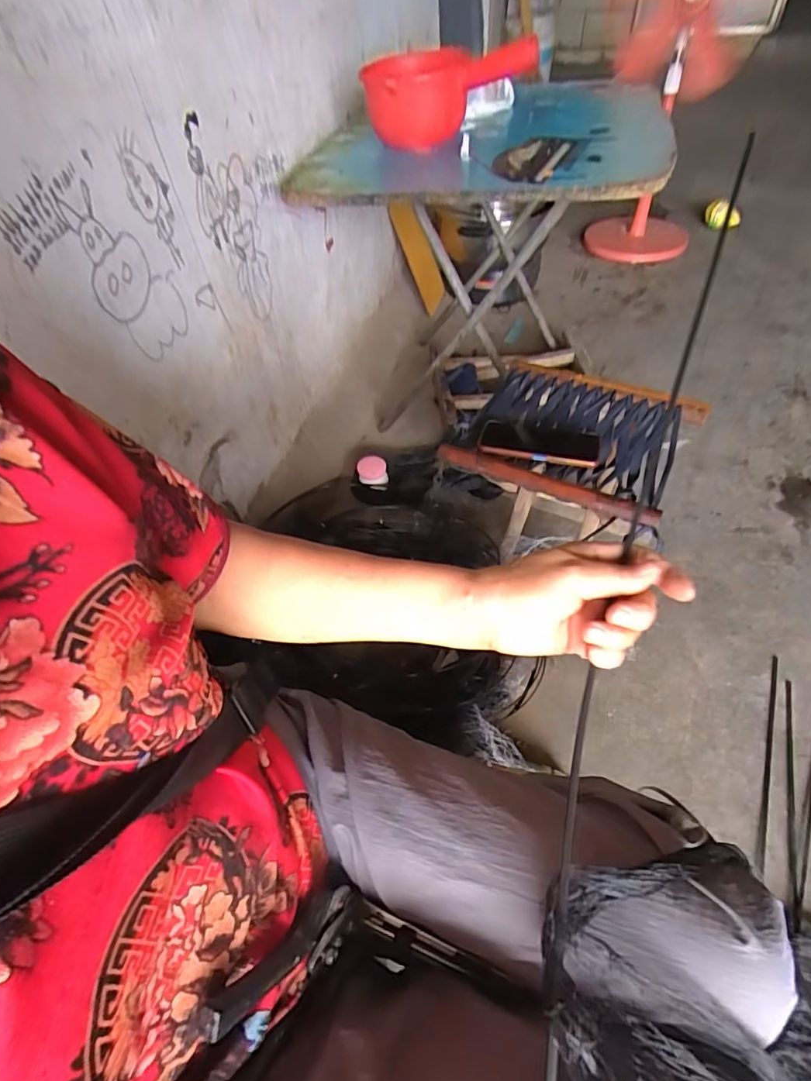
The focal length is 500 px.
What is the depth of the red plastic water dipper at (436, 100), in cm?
84.2
